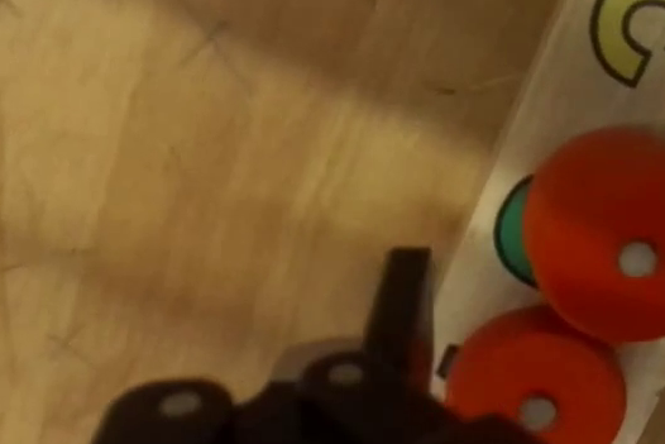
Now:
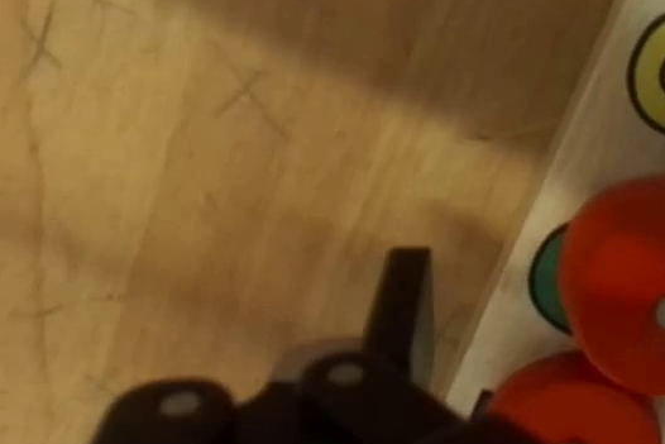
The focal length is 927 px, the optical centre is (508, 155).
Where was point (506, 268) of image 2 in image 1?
[471, 222]
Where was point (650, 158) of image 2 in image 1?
[614, 110]
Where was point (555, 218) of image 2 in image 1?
[520, 170]
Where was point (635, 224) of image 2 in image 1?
[596, 171]
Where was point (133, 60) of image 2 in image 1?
[94, 9]
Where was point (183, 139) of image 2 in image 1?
[146, 90]
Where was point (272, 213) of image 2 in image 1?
[236, 166]
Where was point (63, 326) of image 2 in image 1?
[24, 281]
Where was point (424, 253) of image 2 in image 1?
on the gripper
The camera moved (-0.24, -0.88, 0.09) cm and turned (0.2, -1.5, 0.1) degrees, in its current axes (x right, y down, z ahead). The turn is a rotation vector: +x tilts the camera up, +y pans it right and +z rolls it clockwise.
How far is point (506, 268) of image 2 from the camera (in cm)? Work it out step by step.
In image 1: (471, 222)
Lens distortion: small
Without the rotation = (471, 222) rotated by (-0.2, 1.5, -0.1) degrees = (495, 225)
Shift in y = 225 - 268 = -43 px
Pixels from centre = 225 - 155 = 70 px
Depth = (focal length * move down - pixels from centre * move ahead) / shift = (927 * (-0.88) - 70 * 0.09) / (-43) = (-815.76 - 6.3) / (-43) = -822.06 / (-43) = 19.1 cm
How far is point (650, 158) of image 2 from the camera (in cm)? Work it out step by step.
In image 1: (614, 110)
Lens distortion: small
Without the rotation = (614, 110) rotated by (-0.2, 1.5, -0.1) degrees = (639, 113)
Shift in y = 113 - 158 = -45 px
Pixels from centre = 113 - 155 = -42 px
Depth = (focal length * move down - pixels from centre * move ahead) / shift = (927 * (-0.88) - (-42) * 0.09) / (-45) = (-815.76 - (-3.78)) / (-45) = -811.98 / (-45) = 18.0 cm
